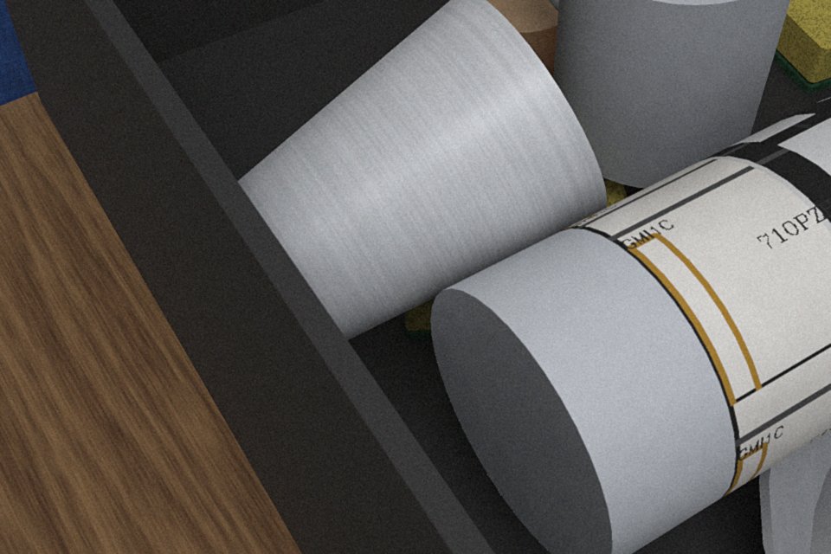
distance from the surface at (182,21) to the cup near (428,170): 26.0 cm
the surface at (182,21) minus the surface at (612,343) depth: 24.5 cm
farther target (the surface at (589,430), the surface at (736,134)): the surface at (736,134)
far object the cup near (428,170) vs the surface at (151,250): the surface at (151,250)
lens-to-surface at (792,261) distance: 28.7 cm
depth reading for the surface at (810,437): 30.3 cm
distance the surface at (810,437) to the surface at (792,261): 5.2 cm
